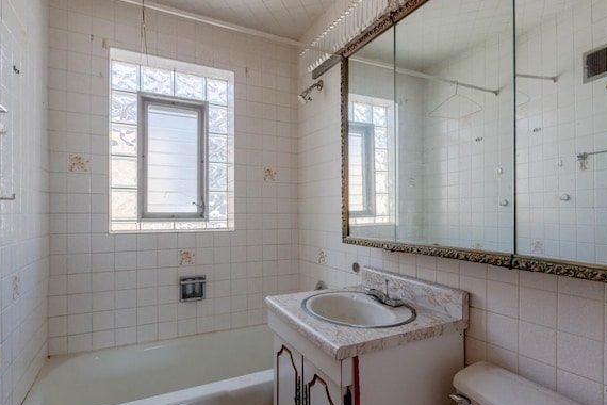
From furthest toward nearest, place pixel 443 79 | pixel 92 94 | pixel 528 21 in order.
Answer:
pixel 92 94 > pixel 443 79 > pixel 528 21

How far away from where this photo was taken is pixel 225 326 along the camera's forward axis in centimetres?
236

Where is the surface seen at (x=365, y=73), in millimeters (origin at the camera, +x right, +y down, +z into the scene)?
(352, -727, 1855)

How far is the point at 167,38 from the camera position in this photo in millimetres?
2223

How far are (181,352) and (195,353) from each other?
0.09 meters

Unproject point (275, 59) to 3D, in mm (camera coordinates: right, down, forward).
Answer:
(-213, -1096, 2550)

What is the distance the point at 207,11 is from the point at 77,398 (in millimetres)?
2444

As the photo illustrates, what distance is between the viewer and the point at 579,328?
0.91m

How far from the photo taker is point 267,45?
2532 millimetres

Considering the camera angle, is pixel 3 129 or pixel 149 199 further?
pixel 149 199

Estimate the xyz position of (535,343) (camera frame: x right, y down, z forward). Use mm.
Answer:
(727, 442, 1018)

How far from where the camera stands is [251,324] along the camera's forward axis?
2447mm

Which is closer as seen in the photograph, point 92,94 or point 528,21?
point 528,21

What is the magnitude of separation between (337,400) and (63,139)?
6.60ft

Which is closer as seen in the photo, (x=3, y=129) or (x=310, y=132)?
(x=3, y=129)

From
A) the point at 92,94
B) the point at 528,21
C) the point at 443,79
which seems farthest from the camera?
the point at 92,94

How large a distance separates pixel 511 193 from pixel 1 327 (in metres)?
1.91

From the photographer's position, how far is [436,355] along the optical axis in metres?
1.17

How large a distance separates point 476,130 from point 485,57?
28cm

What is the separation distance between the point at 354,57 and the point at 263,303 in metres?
1.79

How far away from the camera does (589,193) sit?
3.05ft

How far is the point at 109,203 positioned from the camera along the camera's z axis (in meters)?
2.07

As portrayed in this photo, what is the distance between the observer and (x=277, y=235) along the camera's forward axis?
2.55 m
